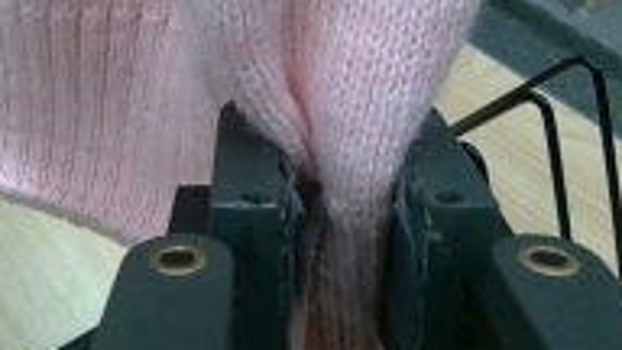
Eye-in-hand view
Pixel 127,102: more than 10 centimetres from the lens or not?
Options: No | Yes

Yes

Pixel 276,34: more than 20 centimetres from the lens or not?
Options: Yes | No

No

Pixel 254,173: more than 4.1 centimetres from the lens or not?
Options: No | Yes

Yes

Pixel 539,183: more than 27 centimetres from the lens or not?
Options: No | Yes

Yes

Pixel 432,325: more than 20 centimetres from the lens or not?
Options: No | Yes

No

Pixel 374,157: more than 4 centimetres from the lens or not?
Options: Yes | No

Yes

